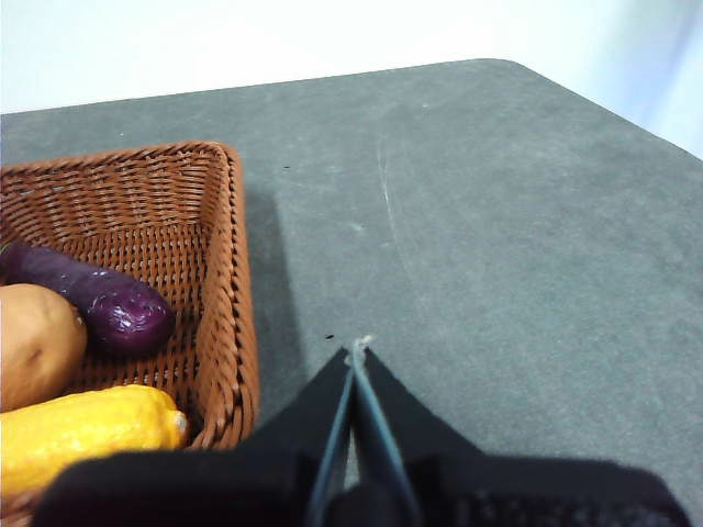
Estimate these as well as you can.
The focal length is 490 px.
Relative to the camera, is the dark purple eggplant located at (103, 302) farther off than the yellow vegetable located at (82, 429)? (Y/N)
Y

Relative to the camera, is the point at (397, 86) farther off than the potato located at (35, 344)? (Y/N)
Y

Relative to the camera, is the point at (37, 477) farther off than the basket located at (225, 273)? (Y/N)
N

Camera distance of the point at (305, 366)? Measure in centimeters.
Around 28.1 centimeters.

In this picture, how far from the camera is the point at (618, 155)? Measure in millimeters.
I'd say 475 millimeters.

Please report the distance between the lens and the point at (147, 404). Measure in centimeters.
20.4 centimeters or so.

